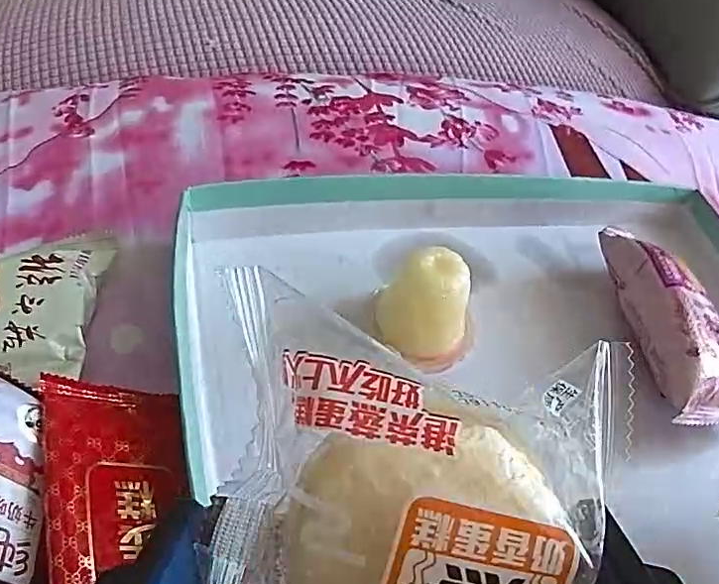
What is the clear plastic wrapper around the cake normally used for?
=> It keeps the cake fresh and clean until someone eats it.
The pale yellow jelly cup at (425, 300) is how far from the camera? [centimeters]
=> 23.0 centimeters
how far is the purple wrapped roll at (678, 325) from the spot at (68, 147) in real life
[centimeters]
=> 31.7 centimeters
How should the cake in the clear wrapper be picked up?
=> Hold it gently, or lift it by the sealed edge of the wrapper, so the soft cake isn't squashed.
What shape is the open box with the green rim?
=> It is a shallow rectangle.
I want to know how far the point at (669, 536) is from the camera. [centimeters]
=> 20.8 centimeters
